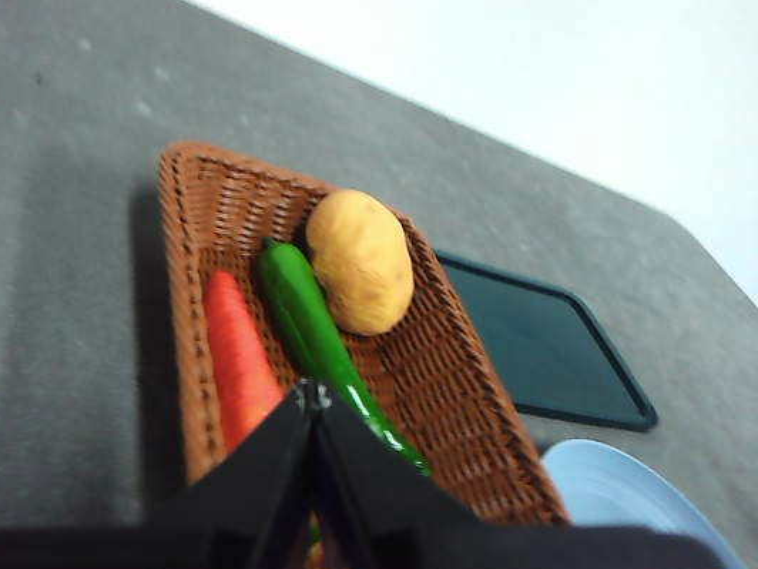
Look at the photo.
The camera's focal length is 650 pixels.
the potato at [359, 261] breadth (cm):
6
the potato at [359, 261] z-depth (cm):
38
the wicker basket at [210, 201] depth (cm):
40
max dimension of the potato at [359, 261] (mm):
92
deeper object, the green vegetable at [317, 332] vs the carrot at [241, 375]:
green vegetable
